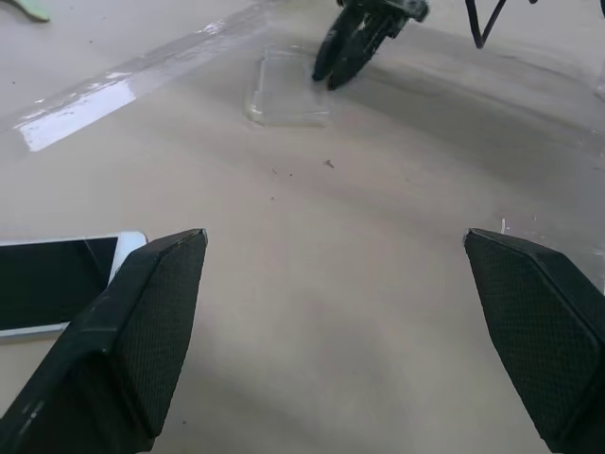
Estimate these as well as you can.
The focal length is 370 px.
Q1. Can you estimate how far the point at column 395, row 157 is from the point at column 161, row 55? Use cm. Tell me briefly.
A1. Roughly 22.7 centimetres in a straight line.

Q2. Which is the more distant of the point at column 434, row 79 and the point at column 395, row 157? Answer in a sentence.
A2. The point at column 434, row 79 is further.

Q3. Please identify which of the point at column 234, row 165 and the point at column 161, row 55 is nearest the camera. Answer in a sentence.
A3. It looks like the point at column 234, row 165 is nearer.

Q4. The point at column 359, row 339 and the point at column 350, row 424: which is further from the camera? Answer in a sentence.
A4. The point at column 359, row 339 is further away.

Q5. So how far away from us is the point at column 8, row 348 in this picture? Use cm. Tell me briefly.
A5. 15.8 centimetres, roughly.

